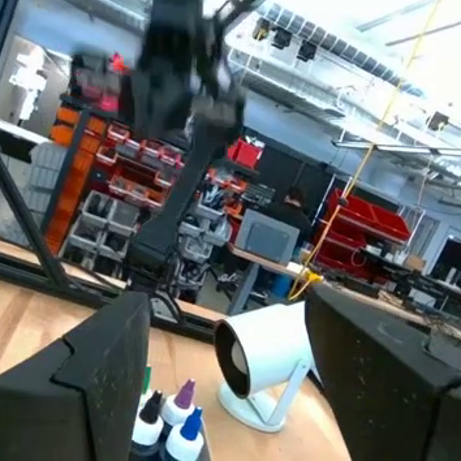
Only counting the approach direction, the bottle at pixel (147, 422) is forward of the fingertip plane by 15.4 centimetres.
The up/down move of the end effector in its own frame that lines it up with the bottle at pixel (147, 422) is 19.8 centimetres down.
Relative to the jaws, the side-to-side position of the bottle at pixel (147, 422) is 4.2 centimetres left.
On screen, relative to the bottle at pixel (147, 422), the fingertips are higher.
